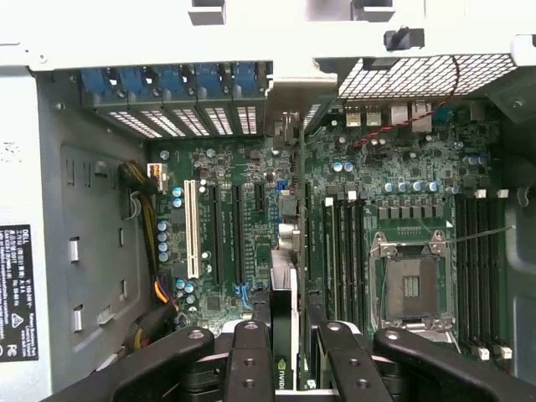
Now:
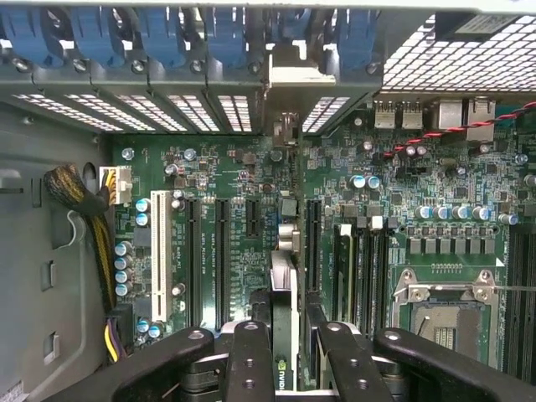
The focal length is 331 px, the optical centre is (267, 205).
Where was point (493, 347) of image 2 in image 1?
[449, 289]
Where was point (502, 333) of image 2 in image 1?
[455, 279]
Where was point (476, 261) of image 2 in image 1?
[431, 224]
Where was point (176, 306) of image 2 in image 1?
[204, 269]
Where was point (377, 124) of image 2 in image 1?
[348, 124]
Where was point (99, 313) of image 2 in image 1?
[147, 274]
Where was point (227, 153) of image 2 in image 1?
[238, 151]
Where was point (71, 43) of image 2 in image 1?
[151, 79]
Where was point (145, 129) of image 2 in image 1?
[178, 135]
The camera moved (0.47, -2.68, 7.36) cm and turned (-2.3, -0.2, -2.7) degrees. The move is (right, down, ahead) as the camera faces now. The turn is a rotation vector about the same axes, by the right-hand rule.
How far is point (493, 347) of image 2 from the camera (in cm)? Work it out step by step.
Same point in image 1: (449, 289)
Lens distortion: small
Without the rotation = (449, 289) rotated by (2.3, 0.2, 2.7) degrees = (445, 284)
Disparity in y = 284 - 347 = -63 px
Pixels from centre = 284 - 205 = 79 px
Depth = (focal length * move down - pixels from centre * move ahead) / disparity = (331 * (-2.68) - 79 * 7.36) / (-63) = (-887.08 - 581.44) / (-63) = -1468.52 / (-63) = 23.3 cm
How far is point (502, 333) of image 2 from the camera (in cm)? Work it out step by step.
Same point in image 1: (455, 279)
Lens distortion: small
Without the rotation = (455, 279) rotated by (2.3, 0.2, 2.7) degrees = (452, 274)
Disparity in y = 274 - 333 = -59 px
Pixels from centre = 274 - 205 = 69 px
Depth = (focal length * move down - pixels from centre * move ahead) / disparity = (331 * (-2.68) - 69 * 7.36) / (-59) = (-887.08 - 507.84) / (-59) = -1394.92 / (-59) = 23.6 cm
